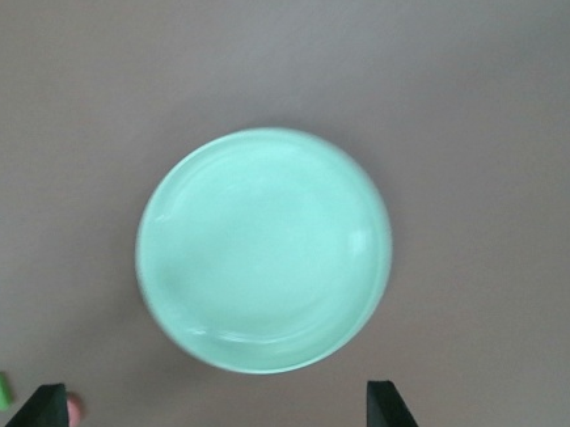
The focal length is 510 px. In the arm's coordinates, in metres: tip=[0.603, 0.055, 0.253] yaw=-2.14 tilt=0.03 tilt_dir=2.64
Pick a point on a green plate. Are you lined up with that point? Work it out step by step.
Green plate: at (264, 236)
Where the gripper would land: (233, 233)
Gap right in the image ~ 0.024 m
Gap up in the image ~ -0.002 m
Image right, in the arm's axes = (cos(yaw), sin(yaw)) = (cos(-2.14), sin(-2.14)) = (-0.539, -0.842)
Image up, in the arm's axes = (-sin(yaw), cos(yaw)) = (0.842, -0.539)
Move = gap right * image right + gap up * image up = 0.024 * (-0.539, -0.842) + (-0.002) * (0.842, -0.539) = (-0.015, -0.019) m
Goal = tip + move = (0.603, 0.055) + (-0.015, -0.019) = (0.588, 0.036) m
Length of the move = sqrt((-0.015)**2 + (-0.019)**2) = 0.024 m
Lined up (within 0.02 m)? 0.024 >= 0.02, so no
